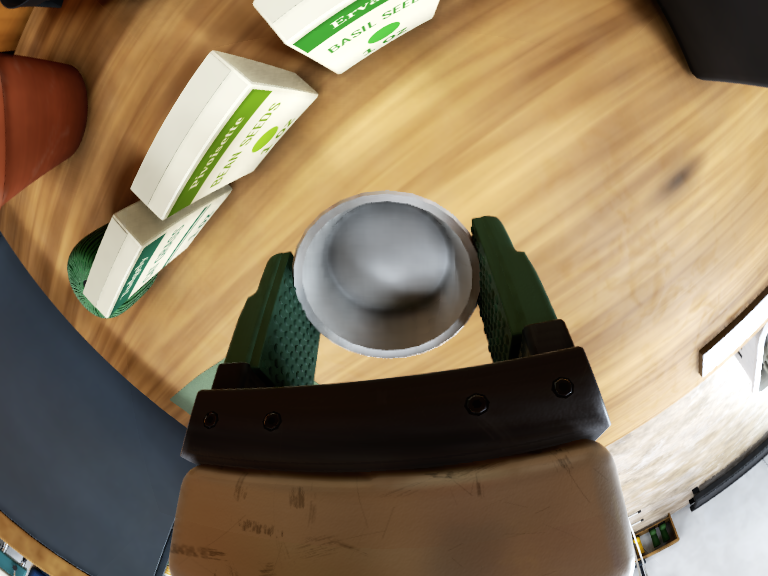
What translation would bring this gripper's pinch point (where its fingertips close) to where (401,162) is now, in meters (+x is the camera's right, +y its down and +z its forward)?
(0.010, -0.079, 0.084)

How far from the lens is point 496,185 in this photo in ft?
0.721

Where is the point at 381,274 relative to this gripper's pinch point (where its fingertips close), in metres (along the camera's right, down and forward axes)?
(-0.003, 0.001, 0.010)

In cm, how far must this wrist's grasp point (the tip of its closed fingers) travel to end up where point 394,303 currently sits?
2.2

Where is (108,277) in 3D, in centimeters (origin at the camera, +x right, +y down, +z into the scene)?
(-15.6, -0.6, 14.2)

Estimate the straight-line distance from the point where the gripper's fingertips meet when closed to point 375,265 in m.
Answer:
0.010

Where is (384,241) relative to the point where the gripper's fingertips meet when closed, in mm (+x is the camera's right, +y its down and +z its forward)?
(-2, -12, 2)

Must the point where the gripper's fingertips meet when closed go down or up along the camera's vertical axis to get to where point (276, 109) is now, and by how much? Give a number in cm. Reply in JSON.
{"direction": "up", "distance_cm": 8.4}

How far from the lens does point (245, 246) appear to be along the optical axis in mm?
252

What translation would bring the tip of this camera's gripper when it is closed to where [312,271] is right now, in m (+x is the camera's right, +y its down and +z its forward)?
(-0.030, 0.000, -0.004)

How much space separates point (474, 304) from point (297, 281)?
0.066 metres

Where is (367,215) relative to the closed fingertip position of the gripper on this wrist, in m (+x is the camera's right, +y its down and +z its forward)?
(-0.008, -0.022, -0.003)

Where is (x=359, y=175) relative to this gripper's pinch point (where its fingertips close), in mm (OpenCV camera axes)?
(-19, -71, 90)

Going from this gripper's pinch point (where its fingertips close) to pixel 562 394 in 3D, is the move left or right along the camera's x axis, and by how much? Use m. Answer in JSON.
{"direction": "right", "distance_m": 0.033}

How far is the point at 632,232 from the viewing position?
228 millimetres

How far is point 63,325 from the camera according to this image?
0.410 metres

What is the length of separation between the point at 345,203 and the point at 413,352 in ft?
0.218

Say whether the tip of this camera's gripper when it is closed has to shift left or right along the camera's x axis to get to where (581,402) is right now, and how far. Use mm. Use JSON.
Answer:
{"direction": "right", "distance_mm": 36}

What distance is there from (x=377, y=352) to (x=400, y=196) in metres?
0.066

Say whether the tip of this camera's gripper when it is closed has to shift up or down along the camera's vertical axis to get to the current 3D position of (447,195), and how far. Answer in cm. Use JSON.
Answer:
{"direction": "up", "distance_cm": 5.9}
